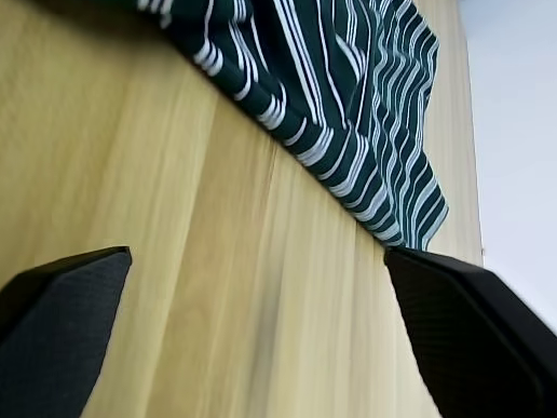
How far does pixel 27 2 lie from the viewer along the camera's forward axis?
0.087 m

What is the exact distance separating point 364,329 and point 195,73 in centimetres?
19.6

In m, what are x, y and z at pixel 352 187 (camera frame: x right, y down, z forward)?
(0.049, -0.014, 0.222)

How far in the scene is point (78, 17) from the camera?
0.099 meters

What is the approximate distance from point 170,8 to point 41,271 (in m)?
0.095

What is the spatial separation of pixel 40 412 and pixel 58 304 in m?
0.020

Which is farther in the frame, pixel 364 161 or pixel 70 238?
pixel 364 161

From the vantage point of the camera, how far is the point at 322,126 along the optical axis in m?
0.197

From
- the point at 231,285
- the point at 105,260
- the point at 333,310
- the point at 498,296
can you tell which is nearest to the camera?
the point at 498,296

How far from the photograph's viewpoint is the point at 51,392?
2.38 inches

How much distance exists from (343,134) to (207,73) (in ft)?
0.341

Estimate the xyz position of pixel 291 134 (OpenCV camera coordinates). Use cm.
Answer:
(0.7, -4.0, 17.9)

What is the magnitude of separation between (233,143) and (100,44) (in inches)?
2.53

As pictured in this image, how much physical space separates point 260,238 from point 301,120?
0.226 ft

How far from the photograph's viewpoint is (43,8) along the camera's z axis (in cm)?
9.1

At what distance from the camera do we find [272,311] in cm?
16.4

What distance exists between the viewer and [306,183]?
0.653 feet

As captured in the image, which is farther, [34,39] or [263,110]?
[263,110]

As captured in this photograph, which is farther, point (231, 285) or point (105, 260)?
point (231, 285)

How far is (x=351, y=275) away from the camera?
0.230 m

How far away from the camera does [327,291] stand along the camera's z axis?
20.5 centimetres

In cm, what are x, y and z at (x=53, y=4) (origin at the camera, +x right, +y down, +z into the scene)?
(-6.5, -5.9, 9.3)

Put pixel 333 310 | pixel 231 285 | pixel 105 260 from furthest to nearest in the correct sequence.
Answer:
1. pixel 333 310
2. pixel 231 285
3. pixel 105 260
